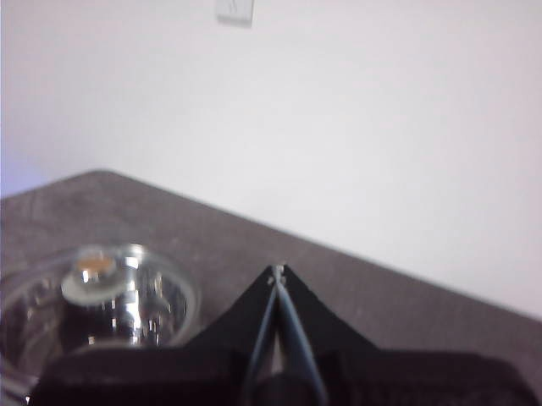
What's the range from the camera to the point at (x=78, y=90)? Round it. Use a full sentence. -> The point at (x=78, y=90) lies at roughly 105 centimeters from the camera.
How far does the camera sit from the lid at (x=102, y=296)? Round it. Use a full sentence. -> Looking through the camera, the lid at (x=102, y=296) is about 42 centimeters away.
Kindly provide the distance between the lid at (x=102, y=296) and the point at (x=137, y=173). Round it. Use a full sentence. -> The actual distance between the lid at (x=102, y=296) and the point at (x=137, y=173) is close to 71 centimeters.
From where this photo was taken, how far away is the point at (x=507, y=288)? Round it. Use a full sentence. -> The z-distance from the camera to the point at (x=507, y=288) is 78 centimeters.
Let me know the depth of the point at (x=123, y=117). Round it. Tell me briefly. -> The depth of the point at (x=123, y=117) is 103 centimeters.
